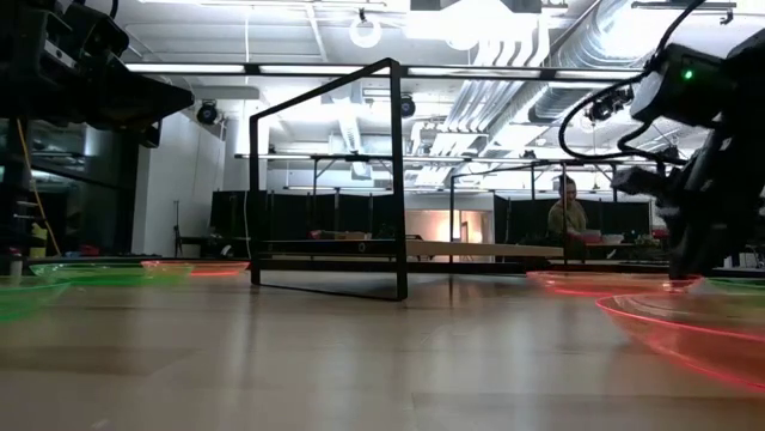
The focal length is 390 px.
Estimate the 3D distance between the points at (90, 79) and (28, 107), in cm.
6.7
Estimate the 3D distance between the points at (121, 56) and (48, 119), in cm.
10.2
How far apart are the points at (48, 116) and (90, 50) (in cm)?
7.6
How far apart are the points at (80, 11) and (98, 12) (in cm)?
1.5
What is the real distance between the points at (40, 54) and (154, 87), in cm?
9.2
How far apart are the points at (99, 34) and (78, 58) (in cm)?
4.1
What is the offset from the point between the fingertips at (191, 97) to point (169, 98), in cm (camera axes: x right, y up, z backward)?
-1.7, -0.4, 1.1
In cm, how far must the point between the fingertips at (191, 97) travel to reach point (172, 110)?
2.5
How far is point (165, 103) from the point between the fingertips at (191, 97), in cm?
2.5
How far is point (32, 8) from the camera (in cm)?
30.0
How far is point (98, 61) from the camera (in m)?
0.357
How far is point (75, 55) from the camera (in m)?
0.363
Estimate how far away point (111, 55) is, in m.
0.364
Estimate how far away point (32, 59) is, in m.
0.295
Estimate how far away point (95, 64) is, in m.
0.357
